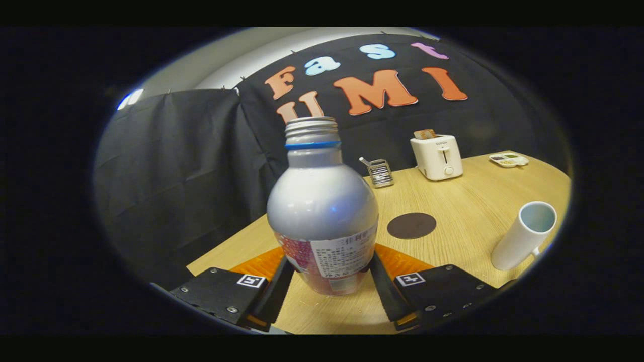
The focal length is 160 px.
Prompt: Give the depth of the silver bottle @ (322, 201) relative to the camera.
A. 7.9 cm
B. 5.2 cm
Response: A. 7.9 cm

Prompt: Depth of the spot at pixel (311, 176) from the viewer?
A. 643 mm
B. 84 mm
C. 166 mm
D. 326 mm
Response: B. 84 mm

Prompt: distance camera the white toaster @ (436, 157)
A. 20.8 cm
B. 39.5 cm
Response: B. 39.5 cm

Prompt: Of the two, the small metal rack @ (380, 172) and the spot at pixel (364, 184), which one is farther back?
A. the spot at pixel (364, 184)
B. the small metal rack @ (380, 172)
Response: B. the small metal rack @ (380, 172)

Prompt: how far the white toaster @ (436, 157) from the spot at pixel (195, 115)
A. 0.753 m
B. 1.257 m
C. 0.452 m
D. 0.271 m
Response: B. 1.257 m

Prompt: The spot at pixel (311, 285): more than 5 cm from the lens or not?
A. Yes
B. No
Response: A. Yes

